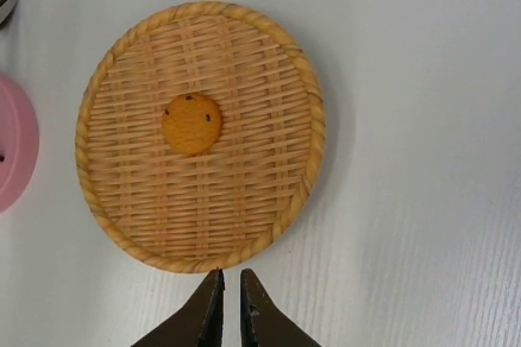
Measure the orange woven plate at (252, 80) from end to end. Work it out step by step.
Real span ~ 17.6 cm
Opposite edges: (200, 1), (200, 272)
Span in the image = 272 - 1 = 271 px
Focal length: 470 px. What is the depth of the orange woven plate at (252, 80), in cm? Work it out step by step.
Depth = focal length * real span / span in the image = 470 * 17.6 / 271 = 30.5 cm
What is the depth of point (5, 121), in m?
0.360
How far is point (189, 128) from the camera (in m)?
0.311
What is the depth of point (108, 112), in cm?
33.0
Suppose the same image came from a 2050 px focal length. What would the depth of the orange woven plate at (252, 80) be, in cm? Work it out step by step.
Depth = focal length * real span / span in the image = 2050 * 17.6 / 271 = 133.1 cm
